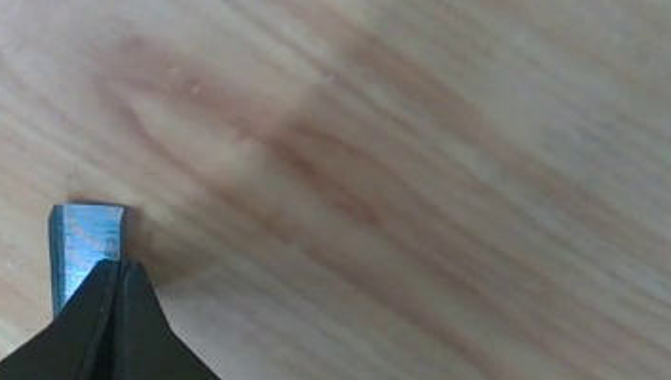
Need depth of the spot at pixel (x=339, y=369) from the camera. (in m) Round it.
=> About 0.15 meters.
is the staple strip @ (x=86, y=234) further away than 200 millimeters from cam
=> No.
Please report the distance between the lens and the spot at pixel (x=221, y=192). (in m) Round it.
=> About 0.14 meters.
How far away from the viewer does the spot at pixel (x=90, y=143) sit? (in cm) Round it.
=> About 14 centimeters.
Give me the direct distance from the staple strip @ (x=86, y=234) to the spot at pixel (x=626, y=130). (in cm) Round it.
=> About 9 centimeters.
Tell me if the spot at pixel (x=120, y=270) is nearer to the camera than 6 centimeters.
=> No.
